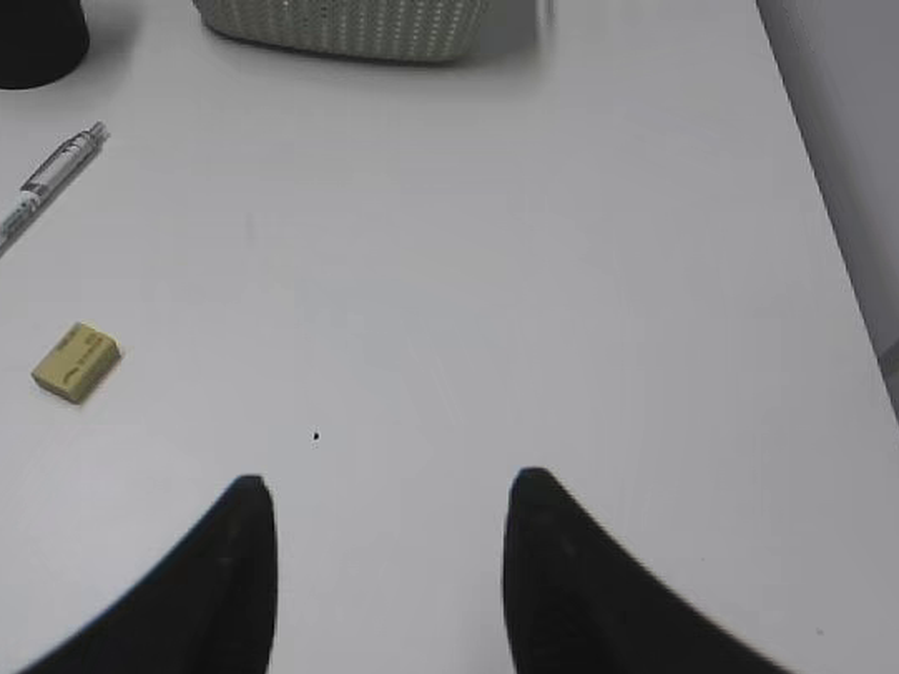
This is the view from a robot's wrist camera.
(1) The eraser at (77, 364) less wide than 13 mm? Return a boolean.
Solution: false
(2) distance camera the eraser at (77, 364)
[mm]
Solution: 351 mm
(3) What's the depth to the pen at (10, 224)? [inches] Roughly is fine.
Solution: 15 in
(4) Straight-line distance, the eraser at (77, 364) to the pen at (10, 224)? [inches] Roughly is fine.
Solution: 4 in
